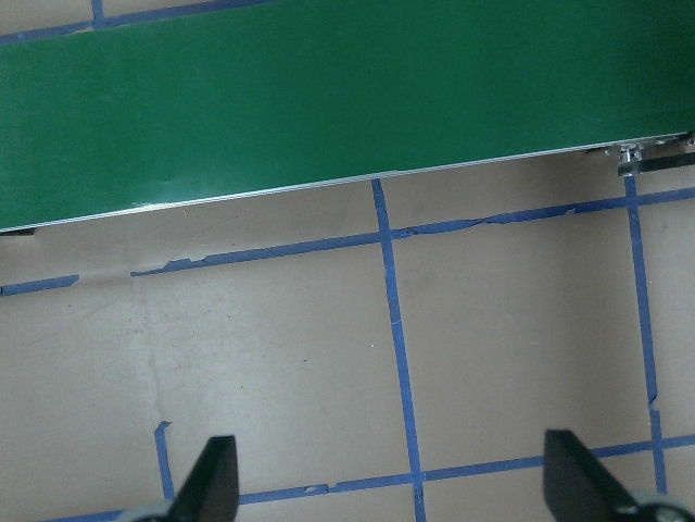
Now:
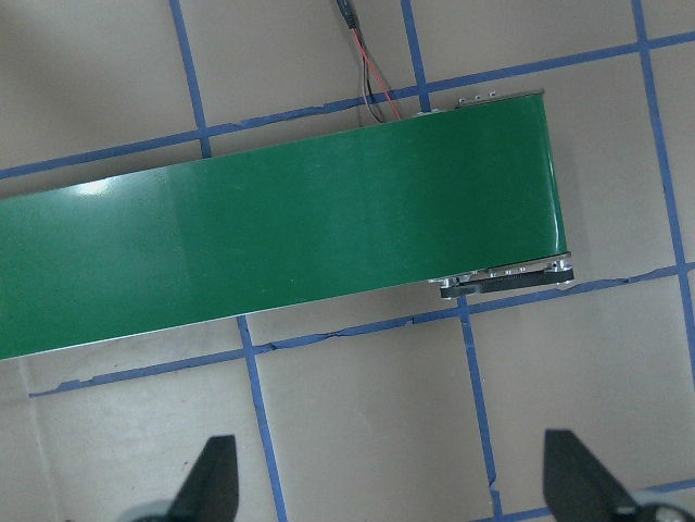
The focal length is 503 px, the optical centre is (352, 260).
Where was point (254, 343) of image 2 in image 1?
[392, 226]
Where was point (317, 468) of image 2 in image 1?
[454, 374]
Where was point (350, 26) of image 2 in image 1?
out of view
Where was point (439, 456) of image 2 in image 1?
[593, 367]
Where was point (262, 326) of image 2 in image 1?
[402, 208]
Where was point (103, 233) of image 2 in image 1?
[251, 68]
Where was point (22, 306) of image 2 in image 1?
[150, 148]
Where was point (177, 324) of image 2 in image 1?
[329, 178]
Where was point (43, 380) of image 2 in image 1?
[150, 256]
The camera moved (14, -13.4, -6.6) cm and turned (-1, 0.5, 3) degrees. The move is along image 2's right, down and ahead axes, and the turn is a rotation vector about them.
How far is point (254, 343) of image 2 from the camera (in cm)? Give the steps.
Match in image 1: (392, 226)
Lens distortion: small
Corrected for the turn = (392, 226) rotated by (1, -0.5, -3) degrees = (386, 215)
Disparity in x = 386 - 254 = 132 px
Pixels from centre = 386 - 352 = 34 px
Depth = (focal length × move right - pixels from centre × move ahead) / disparity = (503 × 14 - 34 × (-6.6)) / 132 = (7042 - (-224.4)) / 132 = 7266.4 / 132 = 55.0 cm
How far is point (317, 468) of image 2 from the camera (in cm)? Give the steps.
Match in image 1: (454, 374)
Lens distortion: small
Corrected for the turn = (454, 374) rotated by (1, -0.5, -3) degrees = (455, 359)
Disparity in x = 455 - 317 = 138 px
Pixels from centre = 455 - 352 = 103 px
Depth = (focal length × move right - pixels from centre × move ahead) / disparity = (503 × 14 - 103 × (-6.6)) / 138 = (7042 - (-679.8)) / 138 = 7721.8 / 138 = 56.0 cm
